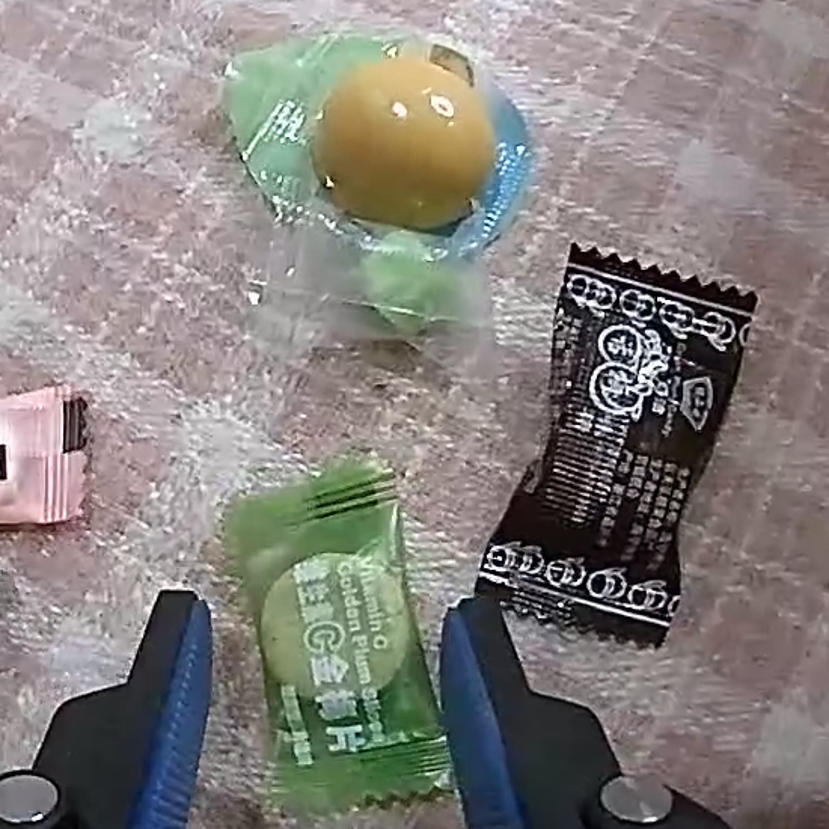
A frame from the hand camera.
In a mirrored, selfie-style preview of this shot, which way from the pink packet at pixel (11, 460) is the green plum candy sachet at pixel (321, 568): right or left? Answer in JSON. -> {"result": "left"}
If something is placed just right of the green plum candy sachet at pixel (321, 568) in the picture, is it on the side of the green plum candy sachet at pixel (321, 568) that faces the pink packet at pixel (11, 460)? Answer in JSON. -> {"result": "no"}
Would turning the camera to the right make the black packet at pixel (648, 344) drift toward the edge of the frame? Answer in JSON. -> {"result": "no"}
